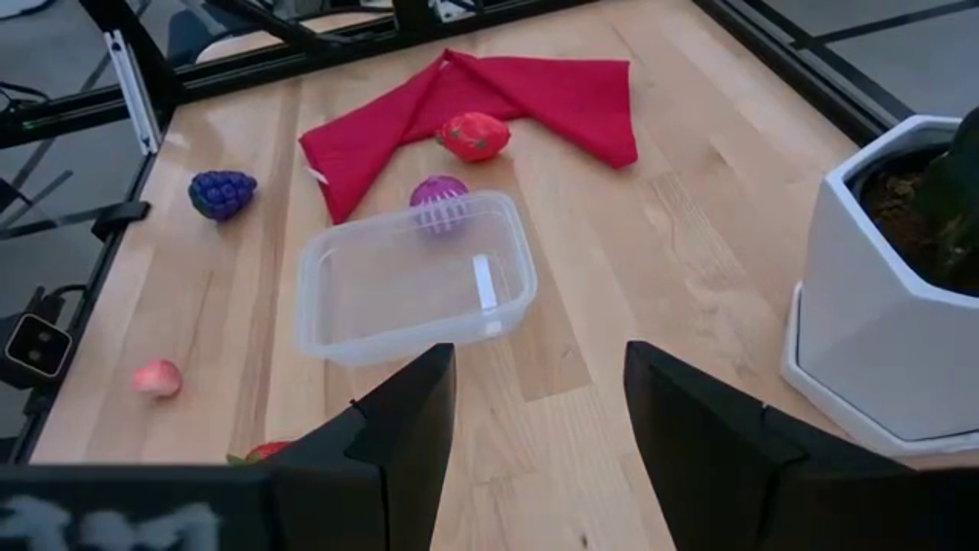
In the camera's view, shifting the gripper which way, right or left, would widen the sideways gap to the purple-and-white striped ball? Right.
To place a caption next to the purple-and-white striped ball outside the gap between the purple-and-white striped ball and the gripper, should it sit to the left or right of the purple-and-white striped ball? Left.
